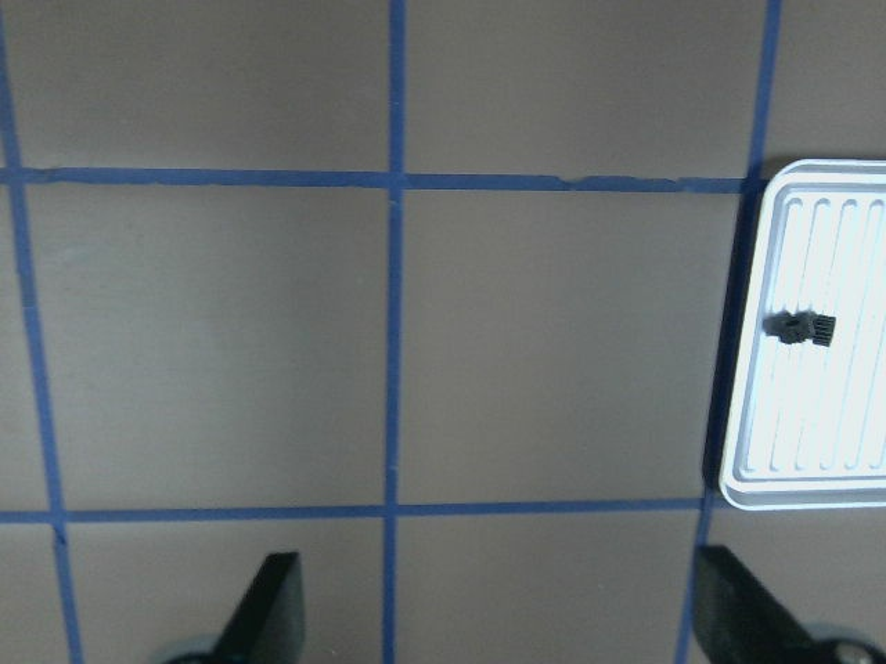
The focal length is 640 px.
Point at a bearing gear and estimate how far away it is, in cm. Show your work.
Position in the image: (803, 327)
Edge pixels: (763, 324), (833, 329)
Size in the image = sqrt((833 - 763)^2 + (329 - 324)^2) = 70 px
Physical size: about 4.7 cm
Distance = focal length * physical size / size in the image = 640 * 4.7 / 70 = 43.0 cm
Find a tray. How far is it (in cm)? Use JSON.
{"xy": [831, 448], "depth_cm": 48.9}
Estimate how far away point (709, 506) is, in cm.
49.6
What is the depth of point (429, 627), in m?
0.508
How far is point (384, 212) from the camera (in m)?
0.421
